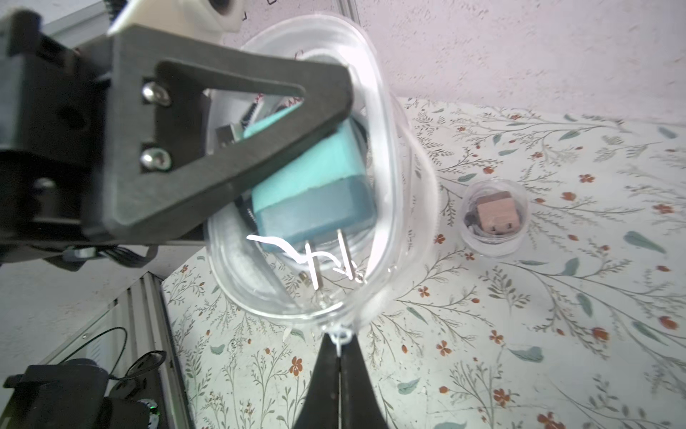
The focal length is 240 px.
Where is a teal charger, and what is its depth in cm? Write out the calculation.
Pixel: (315, 198)
Edges: (252, 207), (365, 171)
Apparent size = sqrt((365 - 252)^2 + (207 - 171)^2) = 119 px
Physical size ≈ 4.1 cm
Distance = focal length * physical size / apparent size = 240 * 4.1 / 119 = 8.3 cm
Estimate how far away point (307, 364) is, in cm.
30.1
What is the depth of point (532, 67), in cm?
44.1
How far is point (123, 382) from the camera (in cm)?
35.6
